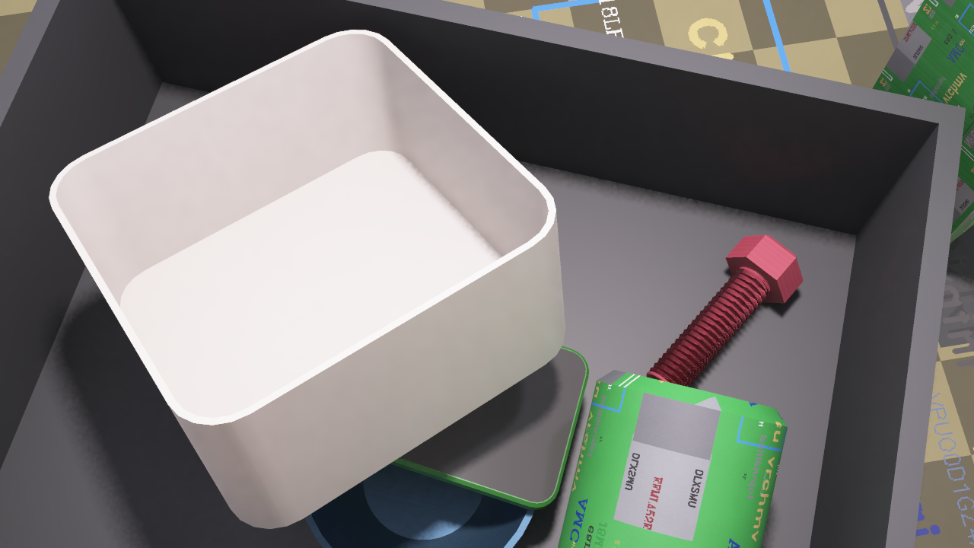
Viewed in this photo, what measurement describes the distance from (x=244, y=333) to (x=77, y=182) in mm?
92

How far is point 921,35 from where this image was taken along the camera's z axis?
0.46 meters

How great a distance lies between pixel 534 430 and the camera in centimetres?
48.8

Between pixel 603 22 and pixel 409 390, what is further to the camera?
pixel 603 22

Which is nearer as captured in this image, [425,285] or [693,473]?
[693,473]

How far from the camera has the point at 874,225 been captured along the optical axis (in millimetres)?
527

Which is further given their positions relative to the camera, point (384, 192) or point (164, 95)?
point (164, 95)

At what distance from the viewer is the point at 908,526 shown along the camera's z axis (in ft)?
1.30

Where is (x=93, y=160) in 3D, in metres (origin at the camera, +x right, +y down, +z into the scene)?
(-0.161, -0.046, 0.449)

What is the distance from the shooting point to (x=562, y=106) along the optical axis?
519 mm

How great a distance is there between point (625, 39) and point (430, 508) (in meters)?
0.23

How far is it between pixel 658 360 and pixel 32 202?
29.9cm

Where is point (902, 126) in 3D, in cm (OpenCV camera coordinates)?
(17.5, -6.2, 46.3)

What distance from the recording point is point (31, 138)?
0.49 m

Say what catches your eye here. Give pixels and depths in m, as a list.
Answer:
- bin (316, 263): 0.492 m

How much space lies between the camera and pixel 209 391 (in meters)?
0.45

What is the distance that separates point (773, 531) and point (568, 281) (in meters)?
0.15

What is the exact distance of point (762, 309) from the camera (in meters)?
0.55
